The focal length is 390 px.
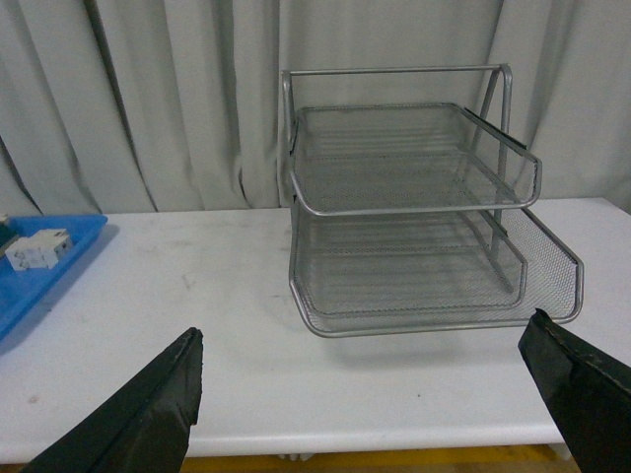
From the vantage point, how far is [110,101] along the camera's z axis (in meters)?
0.61

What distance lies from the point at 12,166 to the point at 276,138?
1.587ft

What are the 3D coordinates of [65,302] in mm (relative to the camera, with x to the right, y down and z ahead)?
(-343, 83, 533)

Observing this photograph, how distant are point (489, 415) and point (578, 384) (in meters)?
0.34

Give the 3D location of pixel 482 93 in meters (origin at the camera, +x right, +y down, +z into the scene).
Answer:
(0.277, -0.246, 0.647)

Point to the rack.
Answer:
[414,211]

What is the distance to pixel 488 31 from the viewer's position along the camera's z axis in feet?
1.95

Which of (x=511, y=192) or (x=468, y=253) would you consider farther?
(x=468, y=253)

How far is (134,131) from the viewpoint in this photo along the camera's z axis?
25.15 inches

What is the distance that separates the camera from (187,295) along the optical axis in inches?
21.21

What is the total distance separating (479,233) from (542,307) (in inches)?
9.24

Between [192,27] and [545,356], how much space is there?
60.9cm

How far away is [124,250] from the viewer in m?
0.64

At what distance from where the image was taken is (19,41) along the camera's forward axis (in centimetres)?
56.8

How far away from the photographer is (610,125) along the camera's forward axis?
0.65 meters

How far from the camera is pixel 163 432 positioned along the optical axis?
0.246 ft

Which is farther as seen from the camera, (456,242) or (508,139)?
(456,242)
